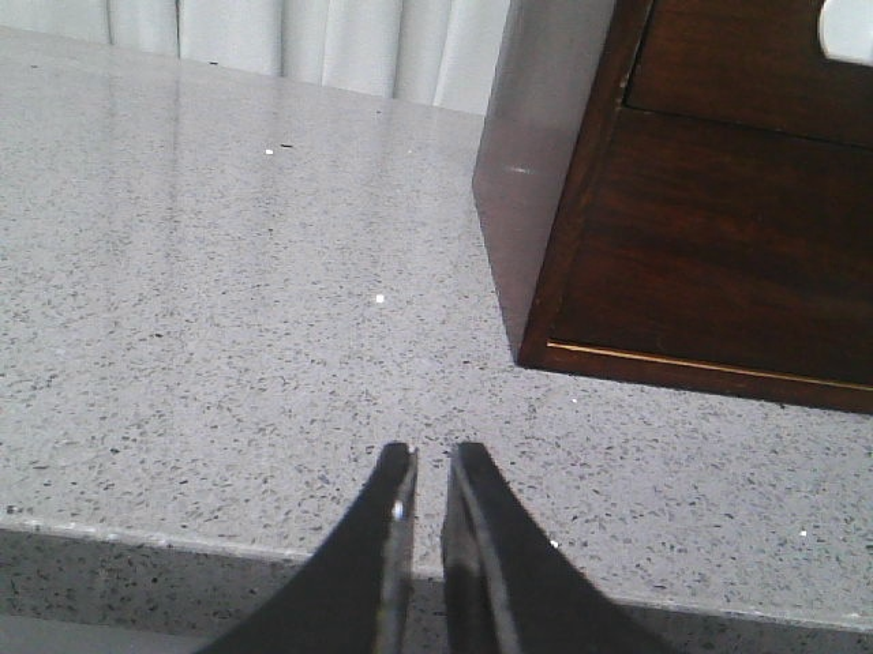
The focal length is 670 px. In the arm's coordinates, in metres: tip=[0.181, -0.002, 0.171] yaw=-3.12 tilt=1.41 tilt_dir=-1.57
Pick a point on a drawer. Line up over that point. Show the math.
Drawer: pixel (744, 61)
Spot straight below the gripper: below the image
Error right in the image ≈ 0.101 m
Error up in the image ≈ 0.164 m
Image right, in the arm's axes = (cos(yaw), sin(yaw)) = (cos(-3.12), sin(-3.12)) = (-1.000, -0.022)
Image up, in the arm's axes = (-sin(yaw), cos(yaw)) = (0.022, -1.000)
Move = error right * image right + error up * image up = 0.101 * (-1.000, -0.022) + 0.164 * (0.022, -1.000) = (-0.097, -0.166) m
Target = tip + move = (0.181, -0.002) + (-0.097, -0.166) = (0.084, -0.168) m
Length of the move = sqrt((-0.097)^2 + (-0.166)^2) = 0.192 m
Already lined up (within 0.02 m)? 0.192 >= 0.02, so no
